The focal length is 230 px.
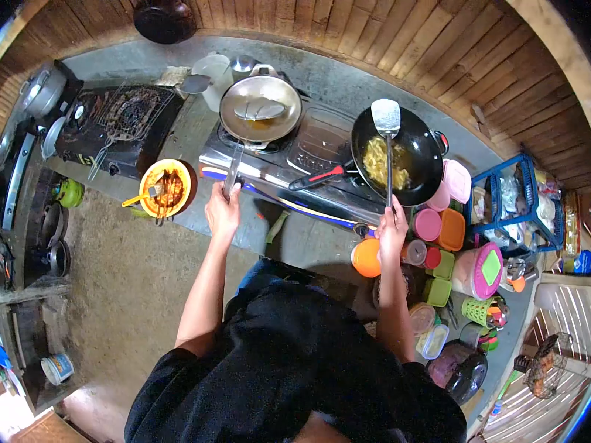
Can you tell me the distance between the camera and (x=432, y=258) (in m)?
0.70

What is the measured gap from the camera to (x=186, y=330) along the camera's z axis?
0.34m

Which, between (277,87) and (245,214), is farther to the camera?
(245,214)

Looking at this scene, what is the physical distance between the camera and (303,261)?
77.2cm

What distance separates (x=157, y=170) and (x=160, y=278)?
0.94 m

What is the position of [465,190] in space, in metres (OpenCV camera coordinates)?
(0.714, -0.137, 0.749)

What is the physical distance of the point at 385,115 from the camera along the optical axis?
19.81 inches

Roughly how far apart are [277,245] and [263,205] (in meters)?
0.14

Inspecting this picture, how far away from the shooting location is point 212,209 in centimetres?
45.4

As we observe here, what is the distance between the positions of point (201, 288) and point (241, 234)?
36.6cm

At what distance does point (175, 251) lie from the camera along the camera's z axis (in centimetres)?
134.1

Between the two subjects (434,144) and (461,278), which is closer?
(434,144)

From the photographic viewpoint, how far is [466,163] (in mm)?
743

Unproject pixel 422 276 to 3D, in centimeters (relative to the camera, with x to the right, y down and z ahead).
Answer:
(48.7, 20.3, 74.8)

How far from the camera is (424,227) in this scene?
70.0cm

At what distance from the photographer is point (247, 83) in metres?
0.58

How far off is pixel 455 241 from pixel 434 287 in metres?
0.19

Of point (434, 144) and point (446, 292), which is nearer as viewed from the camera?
point (434, 144)

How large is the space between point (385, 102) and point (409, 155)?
0.23m

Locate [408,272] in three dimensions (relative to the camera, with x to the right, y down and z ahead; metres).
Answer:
(0.430, 0.190, 0.771)

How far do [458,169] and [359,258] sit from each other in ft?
1.92
